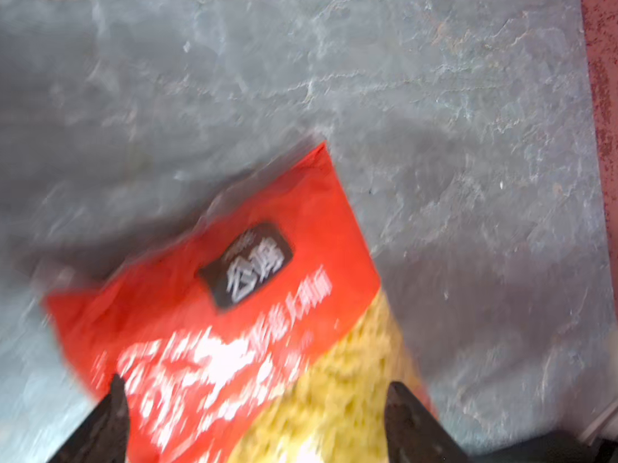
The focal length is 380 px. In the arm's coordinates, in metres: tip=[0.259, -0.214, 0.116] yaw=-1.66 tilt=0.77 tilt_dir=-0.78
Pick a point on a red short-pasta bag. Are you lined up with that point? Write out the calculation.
Red short-pasta bag: at (244, 329)
Going straight down, the gripper lands at: (163, 343)
Offset right in the picture ≈ 0.035 m
Offset up in the picture ≈ 0.002 m
Picture right, in the arm's axes = (cos(yaw), sin(yaw)) = (cos(-1.66), sin(-1.66)) = (-0.089, -0.996)
Picture up, in the arm's axes = (-sin(yaw), cos(yaw)) = (0.996, -0.089)
Move = offset right × picture right + offset up × picture up = 0.035 × (-0.089, -0.996) + 0.002 × (0.996, -0.089) = (-0.001, -0.035) m
New position = tip + move = (0.259, -0.214) + (-0.001, -0.035) = (0.258, -0.249) m
Length of the move = √((-0.001)² + (-0.035)²) = 0.035 m
Lined up (within 0.02 m)? 0.035 ≥ 0.02, so no
